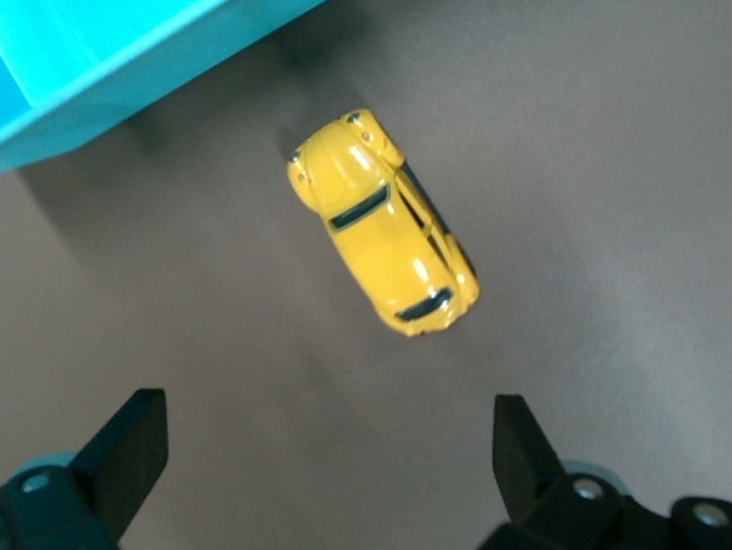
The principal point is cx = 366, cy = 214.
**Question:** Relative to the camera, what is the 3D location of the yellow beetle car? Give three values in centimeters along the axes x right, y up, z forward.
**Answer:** [-0.6, 1.6, 22.9]

